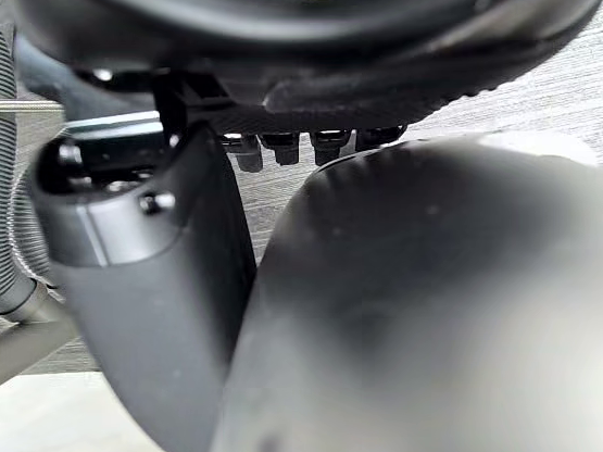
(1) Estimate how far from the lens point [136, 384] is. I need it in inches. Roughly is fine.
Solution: It's 3 inches away.
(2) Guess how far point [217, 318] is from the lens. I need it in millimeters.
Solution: Point [217, 318] sits about 64 millimeters away.
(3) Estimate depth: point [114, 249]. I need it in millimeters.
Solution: 53 millimeters, roughly.
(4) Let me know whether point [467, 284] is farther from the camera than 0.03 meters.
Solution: Yes
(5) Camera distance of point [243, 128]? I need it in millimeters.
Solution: It's 76 millimeters away.
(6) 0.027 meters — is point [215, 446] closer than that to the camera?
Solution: No
